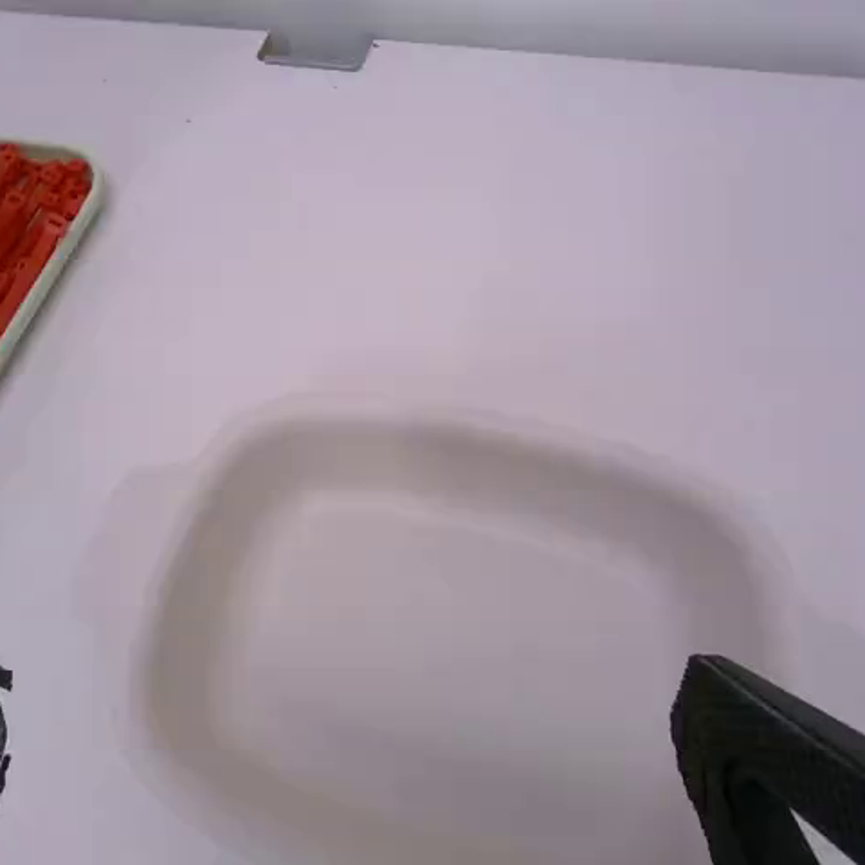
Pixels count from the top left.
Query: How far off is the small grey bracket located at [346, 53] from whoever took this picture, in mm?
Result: 416
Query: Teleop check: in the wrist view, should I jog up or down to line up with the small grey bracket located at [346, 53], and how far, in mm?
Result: up 98
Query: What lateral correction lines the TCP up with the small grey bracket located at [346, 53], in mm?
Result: right 2
